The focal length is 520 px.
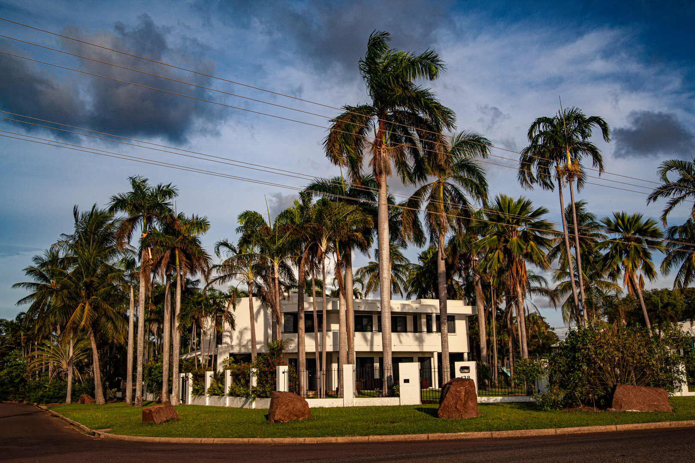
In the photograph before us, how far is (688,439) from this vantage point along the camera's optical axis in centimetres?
1114

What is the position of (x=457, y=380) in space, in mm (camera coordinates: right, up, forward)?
(3489, -4695, 16438)

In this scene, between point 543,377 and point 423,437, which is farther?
point 543,377

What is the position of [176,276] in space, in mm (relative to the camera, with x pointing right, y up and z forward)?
(-10310, -2704, 31391)

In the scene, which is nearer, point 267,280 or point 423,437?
point 423,437

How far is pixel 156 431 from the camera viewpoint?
15812mm

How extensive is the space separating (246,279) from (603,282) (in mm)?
29716

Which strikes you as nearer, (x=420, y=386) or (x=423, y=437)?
(x=423, y=437)

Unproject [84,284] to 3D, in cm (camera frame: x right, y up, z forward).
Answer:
(-1876, -375, 3716)

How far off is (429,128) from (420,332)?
69.4 feet

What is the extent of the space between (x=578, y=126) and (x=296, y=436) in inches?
882

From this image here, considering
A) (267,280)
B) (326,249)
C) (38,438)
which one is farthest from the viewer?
(267,280)

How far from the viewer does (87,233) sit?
128 ft

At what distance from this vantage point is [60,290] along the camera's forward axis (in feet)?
121

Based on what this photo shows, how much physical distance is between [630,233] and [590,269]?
1095 cm

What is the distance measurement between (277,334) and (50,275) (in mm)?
23405

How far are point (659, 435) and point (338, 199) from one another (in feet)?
71.4

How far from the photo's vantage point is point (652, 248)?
31375mm

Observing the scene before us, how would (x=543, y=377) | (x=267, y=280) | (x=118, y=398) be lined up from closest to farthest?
(x=543, y=377)
(x=267, y=280)
(x=118, y=398)

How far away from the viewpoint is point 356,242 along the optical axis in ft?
94.1

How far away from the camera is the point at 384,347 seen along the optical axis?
2402cm

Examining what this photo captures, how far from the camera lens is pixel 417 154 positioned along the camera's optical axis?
26703 mm

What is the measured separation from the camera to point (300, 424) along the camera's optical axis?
15.6 metres
